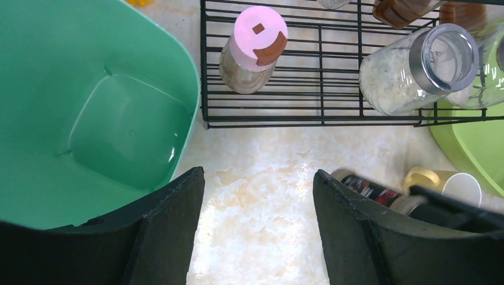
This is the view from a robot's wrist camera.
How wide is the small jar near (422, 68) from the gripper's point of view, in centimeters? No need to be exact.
roughly 8 centimeters

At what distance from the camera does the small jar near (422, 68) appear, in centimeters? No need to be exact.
roughly 25 centimeters

